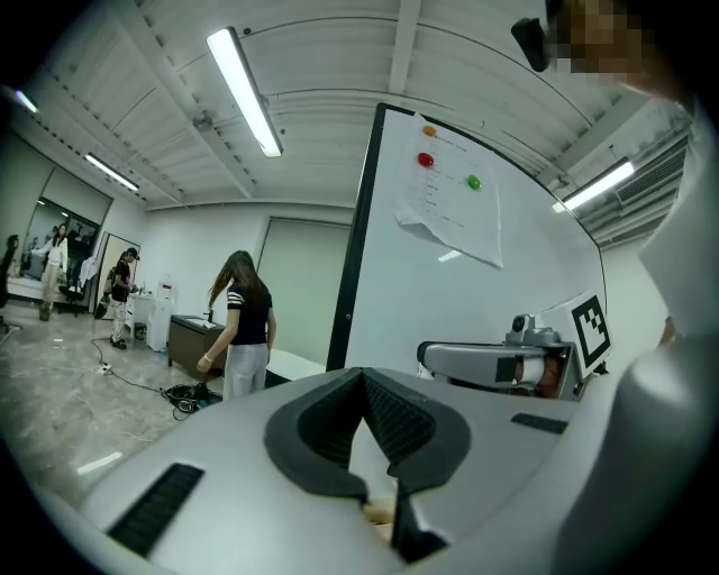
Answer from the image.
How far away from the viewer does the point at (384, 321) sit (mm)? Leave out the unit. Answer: 203
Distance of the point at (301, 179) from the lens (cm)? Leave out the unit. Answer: 209.0
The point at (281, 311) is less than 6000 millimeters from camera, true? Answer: yes
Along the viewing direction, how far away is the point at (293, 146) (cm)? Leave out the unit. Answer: 153.6
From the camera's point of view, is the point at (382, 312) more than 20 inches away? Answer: no
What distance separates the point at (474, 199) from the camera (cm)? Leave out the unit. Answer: 25.4
